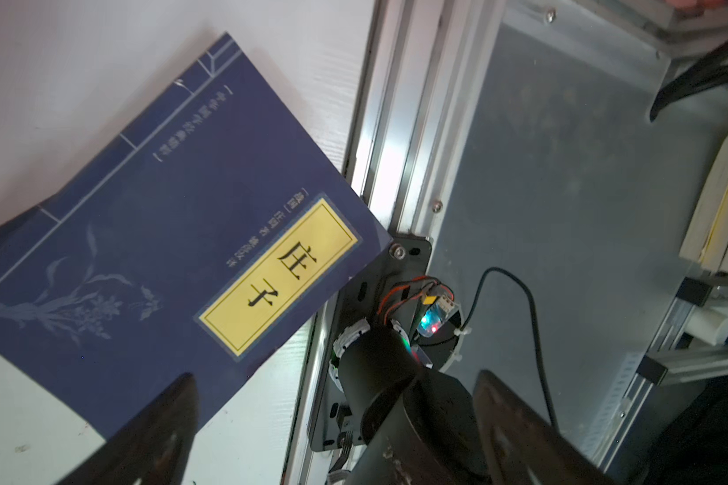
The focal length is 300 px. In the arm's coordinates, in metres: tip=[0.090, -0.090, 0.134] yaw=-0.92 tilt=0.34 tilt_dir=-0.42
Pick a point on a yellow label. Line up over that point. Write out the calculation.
Yellow label: at (319, 239)
Going straight down, the gripper lands at: (296, 265)
Offset right in the image ≈ 0.015 m
Offset up in the image ≈ 0.014 m
Image right, in the arm's axes = (cos(yaw), sin(yaw)) = (cos(-0.92), sin(-0.92)) = (0.606, -0.796)
Image up, in the arm's axes = (-sin(yaw), cos(yaw)) = (0.796, 0.606)
Move = offset right × image right + offset up × image up = 0.015 × (0.606, -0.796) + 0.014 × (0.796, 0.606) = (0.020, -0.003) m
New position = tip + move = (0.090, -0.090) + (0.020, -0.003) = (0.110, -0.093) m
Length of the move = √(0.020² + (-0.003)²) = 0.02022 m
Lined up already (within 0.02 m)? 0.02022 ≥ 0.02, so no
